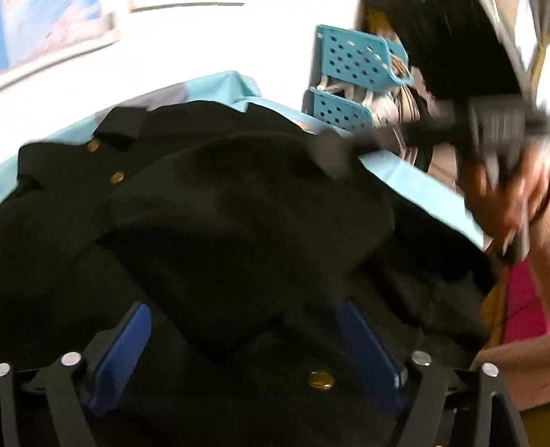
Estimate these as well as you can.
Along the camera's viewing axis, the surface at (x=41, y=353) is 104 mm out.
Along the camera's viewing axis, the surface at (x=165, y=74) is 324 mm out.
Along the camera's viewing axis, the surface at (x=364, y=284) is 185 mm out.
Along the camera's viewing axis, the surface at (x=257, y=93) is 454 mm out.
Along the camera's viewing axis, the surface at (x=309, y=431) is 100 mm out.
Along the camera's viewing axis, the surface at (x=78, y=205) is 184 mm out.
